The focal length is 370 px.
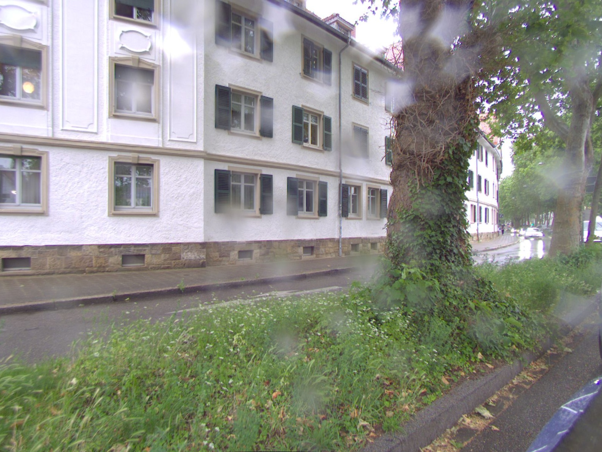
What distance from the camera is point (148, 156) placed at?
38.5 feet

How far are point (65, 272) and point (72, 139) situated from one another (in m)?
3.82

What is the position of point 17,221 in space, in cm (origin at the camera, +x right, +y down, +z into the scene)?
(-808, -13, 1005)

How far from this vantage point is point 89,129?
1091 centimetres

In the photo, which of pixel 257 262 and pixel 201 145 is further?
pixel 257 262

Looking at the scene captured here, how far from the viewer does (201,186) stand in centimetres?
1256

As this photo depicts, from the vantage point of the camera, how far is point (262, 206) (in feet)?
47.4

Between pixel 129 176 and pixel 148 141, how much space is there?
4.42ft

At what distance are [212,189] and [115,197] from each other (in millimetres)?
3180

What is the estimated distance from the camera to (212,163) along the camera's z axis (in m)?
13.1

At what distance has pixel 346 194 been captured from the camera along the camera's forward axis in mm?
18133

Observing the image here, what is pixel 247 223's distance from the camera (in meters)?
14.1

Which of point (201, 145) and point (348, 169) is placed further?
point (348, 169)

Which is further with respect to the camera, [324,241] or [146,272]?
[324,241]

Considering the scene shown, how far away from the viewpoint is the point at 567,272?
8769mm

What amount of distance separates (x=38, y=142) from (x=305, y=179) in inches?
390

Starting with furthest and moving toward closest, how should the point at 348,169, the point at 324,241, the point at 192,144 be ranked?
the point at 348,169 > the point at 324,241 > the point at 192,144

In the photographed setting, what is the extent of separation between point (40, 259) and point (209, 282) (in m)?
5.17

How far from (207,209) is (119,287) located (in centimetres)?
489

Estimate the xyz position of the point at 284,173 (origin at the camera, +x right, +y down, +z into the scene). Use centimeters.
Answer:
(-71, -207, 1523)

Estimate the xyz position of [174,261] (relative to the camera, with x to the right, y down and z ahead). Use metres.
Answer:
(-4.17, 1.12, 12.07)

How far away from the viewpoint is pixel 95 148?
11.0 m

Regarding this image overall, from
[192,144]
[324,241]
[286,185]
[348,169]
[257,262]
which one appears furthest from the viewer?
[348,169]
